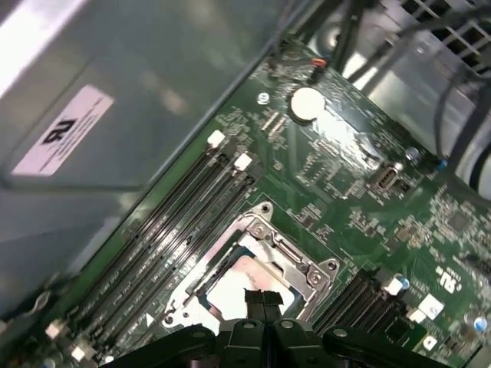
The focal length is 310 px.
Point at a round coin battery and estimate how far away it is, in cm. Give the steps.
Position in the image: (307, 100)
Edge pixels: (307, 87), (307, 123)
Size in pixels = 123 - 87 = 36 px
True size ≈ 2.2 cm
Distance = focal length · true size / size in pixels = 310 · 2.2 / 36 = 18.9 cm
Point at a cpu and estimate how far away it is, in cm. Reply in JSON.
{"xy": [235, 282], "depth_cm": 18.6}
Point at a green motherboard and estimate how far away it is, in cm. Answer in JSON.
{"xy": [369, 218], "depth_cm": 19.4}
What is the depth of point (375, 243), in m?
0.194
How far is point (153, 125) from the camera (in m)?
0.129
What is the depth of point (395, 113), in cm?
20.7
